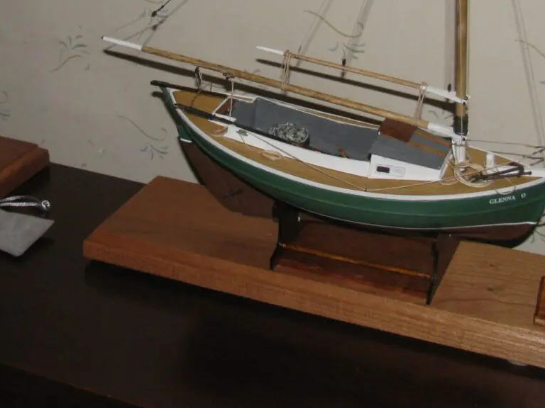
Along the camera's viewing axis, the model boat hull seen at [357, 192] is 25.7 inches out.
